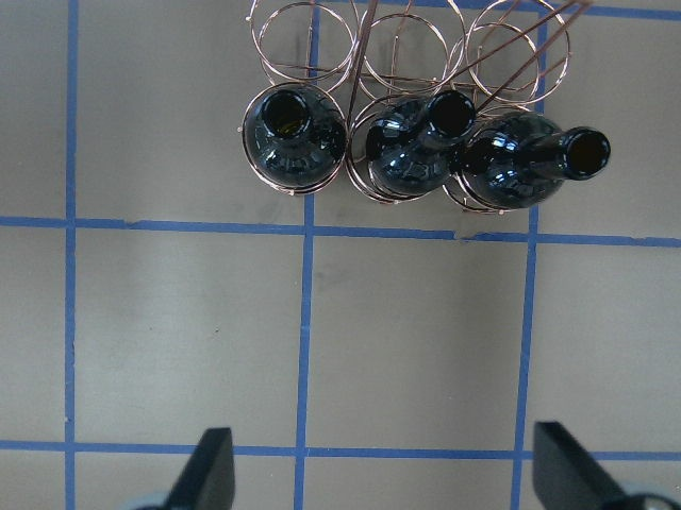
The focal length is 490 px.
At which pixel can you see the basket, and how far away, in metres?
[304, 36], 0.500 metres

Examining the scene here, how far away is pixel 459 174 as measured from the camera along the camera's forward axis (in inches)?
15.85

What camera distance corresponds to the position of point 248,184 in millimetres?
509

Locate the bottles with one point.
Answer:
(421,149)

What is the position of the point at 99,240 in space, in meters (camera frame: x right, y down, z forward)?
(-0.255, -0.012, 0.507)

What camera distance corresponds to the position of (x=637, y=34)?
51.4 cm

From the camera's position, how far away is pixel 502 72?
0.511m

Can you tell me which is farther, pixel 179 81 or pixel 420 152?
pixel 179 81

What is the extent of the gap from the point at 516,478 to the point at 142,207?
1.635 ft

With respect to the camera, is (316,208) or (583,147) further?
(316,208)

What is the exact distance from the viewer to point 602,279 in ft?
1.742

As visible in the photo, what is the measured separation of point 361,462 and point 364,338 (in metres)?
0.137

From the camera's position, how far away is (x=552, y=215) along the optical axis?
1.719 feet

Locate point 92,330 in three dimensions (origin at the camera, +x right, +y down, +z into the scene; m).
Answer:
(-0.266, 0.083, 0.513)

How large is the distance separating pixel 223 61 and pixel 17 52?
207 millimetres

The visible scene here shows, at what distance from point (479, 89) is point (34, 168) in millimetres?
464

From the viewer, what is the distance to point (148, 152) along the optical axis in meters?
0.502

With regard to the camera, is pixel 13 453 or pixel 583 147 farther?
pixel 13 453

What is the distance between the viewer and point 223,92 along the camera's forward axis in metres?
0.501
